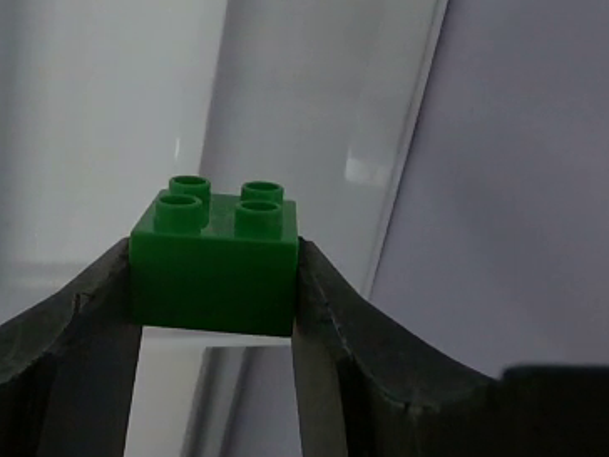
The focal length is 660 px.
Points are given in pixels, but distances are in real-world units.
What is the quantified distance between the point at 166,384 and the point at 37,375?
10.15 inches

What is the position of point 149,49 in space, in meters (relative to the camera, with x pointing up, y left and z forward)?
(0.069, 0.059, 0.243)

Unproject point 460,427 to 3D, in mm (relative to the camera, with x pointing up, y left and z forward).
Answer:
(-12, -10, 44)

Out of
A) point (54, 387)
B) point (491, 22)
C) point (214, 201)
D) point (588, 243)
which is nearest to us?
point (54, 387)

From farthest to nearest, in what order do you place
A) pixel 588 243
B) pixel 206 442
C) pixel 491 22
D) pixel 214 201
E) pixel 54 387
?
pixel 206 442 → pixel 491 22 → pixel 588 243 → pixel 214 201 → pixel 54 387

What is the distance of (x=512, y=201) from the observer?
0.708ft

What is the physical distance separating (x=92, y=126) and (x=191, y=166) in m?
0.044

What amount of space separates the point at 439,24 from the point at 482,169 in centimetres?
6.0

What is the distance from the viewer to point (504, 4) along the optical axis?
22.0cm

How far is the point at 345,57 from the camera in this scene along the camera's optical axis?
25.6 cm

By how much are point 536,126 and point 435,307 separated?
0.076 meters

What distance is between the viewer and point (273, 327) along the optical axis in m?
0.128

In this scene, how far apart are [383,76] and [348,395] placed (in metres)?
0.205

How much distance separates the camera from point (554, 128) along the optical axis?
201 mm

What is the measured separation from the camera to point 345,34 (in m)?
0.252

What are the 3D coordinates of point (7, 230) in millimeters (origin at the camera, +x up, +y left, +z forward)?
(-1, 118, 252)

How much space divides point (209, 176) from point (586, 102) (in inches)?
5.80

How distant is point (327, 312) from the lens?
0.100m

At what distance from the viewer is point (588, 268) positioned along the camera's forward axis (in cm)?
19.1

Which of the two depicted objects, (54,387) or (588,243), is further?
(588,243)

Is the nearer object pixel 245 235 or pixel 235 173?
pixel 245 235

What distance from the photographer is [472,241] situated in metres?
0.231

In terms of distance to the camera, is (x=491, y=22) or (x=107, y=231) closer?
(x=491, y=22)
